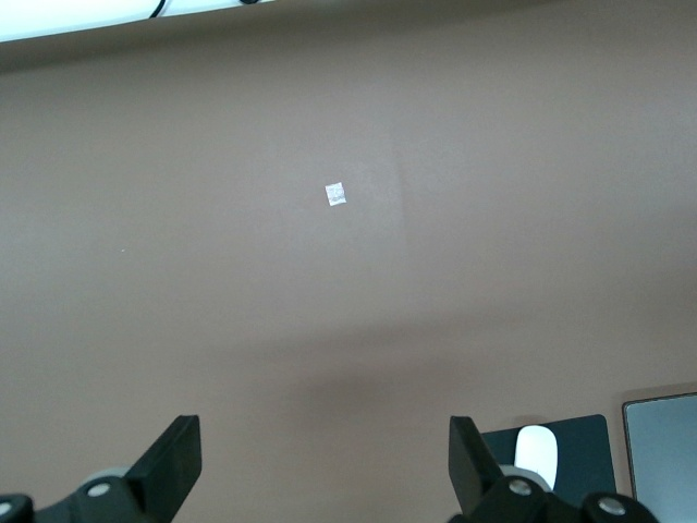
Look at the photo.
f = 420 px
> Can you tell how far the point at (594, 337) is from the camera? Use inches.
It's about 23.9 in away.
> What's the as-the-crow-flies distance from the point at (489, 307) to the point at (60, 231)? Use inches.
Around 25.3 in, point to point.
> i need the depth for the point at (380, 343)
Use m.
It's roughly 0.617 m from the lens.
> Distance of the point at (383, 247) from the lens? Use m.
Roughly 0.609 m from the viewpoint.
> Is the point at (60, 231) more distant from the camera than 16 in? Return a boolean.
True
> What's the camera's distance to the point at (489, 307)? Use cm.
About 60.9 cm.
